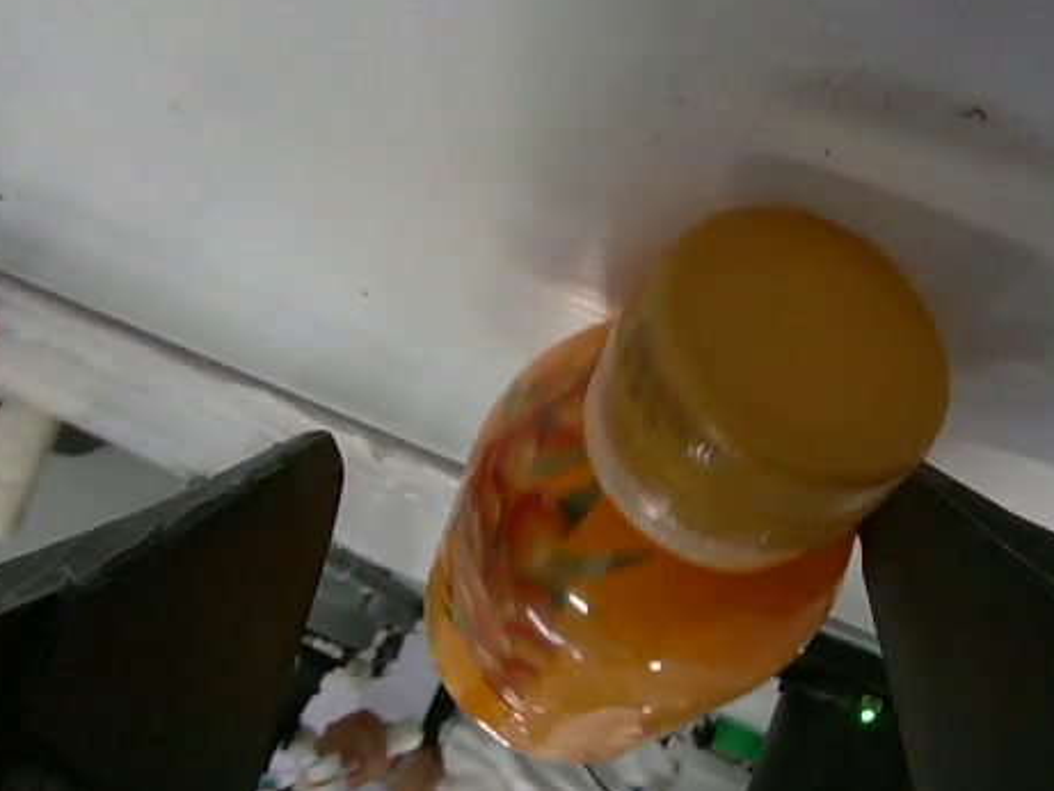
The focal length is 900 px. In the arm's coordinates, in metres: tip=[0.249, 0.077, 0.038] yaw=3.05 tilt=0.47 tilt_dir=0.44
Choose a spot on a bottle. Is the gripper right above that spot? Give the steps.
Bottle: pixel (675, 474)
Where the gripper would land: (591, 456)
Gap right in the picture ≈ 0.018 m
Gap up in the picture ≈ 0.043 m
Picture right, in the arm's axes = (cos(yaw), sin(yaw)) = (cos(3.05), sin(3.05)) = (-0.996, 0.091)
Picture up, in the arm's axes = (-sin(yaw), cos(yaw)) = (-0.091, -0.996)
Move = gap right · picture right + gap up · picture up = 0.018 · (-0.996, 0.091) + 0.043 · (-0.091, -0.996) = (-0.022, -0.041) m
Goal = tip + move = (0.249, 0.077) + (-0.022, -0.041) = (0.227, 0.036) m
Length of the move = √((-0.022)² + (-0.041)²) = 0.047 m
Lined up (within 0.02 m)? 0.047 ≥ 0.02, so no
